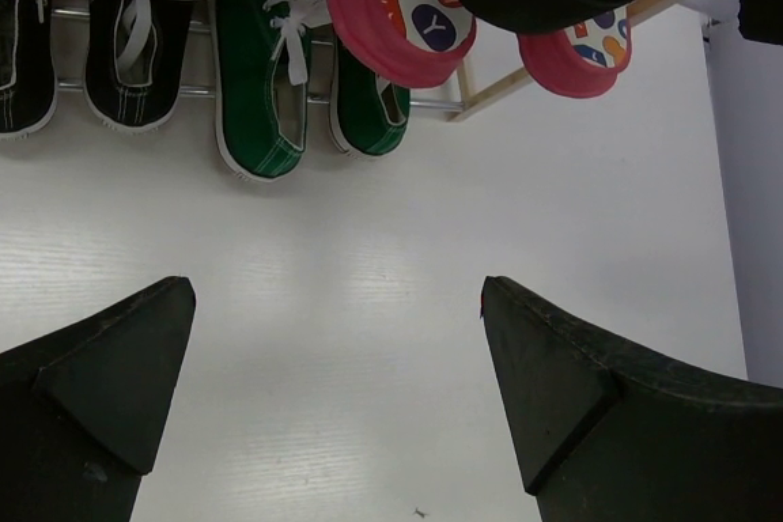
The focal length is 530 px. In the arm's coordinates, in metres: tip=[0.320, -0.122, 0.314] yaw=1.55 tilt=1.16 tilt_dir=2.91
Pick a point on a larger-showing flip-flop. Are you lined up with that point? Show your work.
Larger-showing flip-flop: pixel (400, 19)
Where the gripper would land if lowered straight down: (184, 326)
Gap right in the picture ≈ 0.066 m
Gap up in the picture ≈ 0.145 m
Picture right, in the arm's axes = (cos(yaw), sin(yaw)) = (cos(1.55), sin(1.55)) = (0.021, 1.000)
Picture up, in the arm's axes = (-sin(yaw), cos(yaw)) = (-1.000, 0.021)
Move = gap right · picture right + gap up · picture up = 0.066 · (0.021, 1.000) + 0.145 · (-1.000, 0.021) = (-0.144, 0.069) m
Target = tip + move = (0.320, -0.122) + (-0.144, 0.069) = (0.176, -0.053) m
Distance to move = √((-0.144)² + 0.069²) = 0.160 m
Lined up (within 0.02 m)? 0.160 ≥ 0.02, so no
